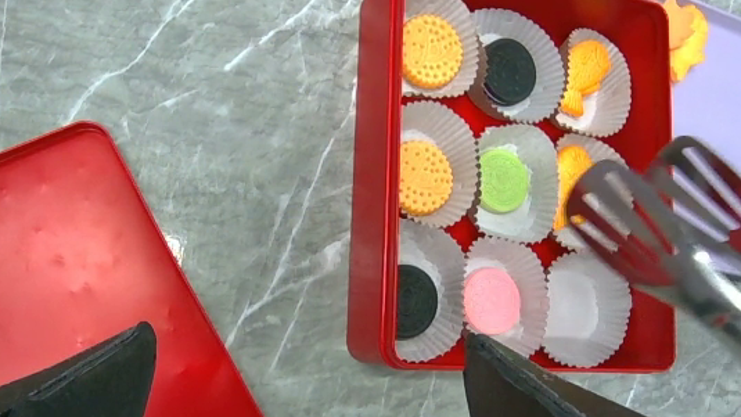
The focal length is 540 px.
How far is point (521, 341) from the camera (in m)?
0.36
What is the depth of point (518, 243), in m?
0.36
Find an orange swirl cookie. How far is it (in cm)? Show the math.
Position in the image: (431, 42)
Opposite edges: (433, 15), (433, 89)
Apparent size = 89 − 15 = 74 px
Actual size ≈ 5.0 cm
Distance from the camera = focal length × actual size / apparent size = 540 × 5.0 / 74 = 36.5 cm
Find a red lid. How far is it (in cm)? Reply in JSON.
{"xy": [28, 254], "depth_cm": 28.9}
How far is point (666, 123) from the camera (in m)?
0.36
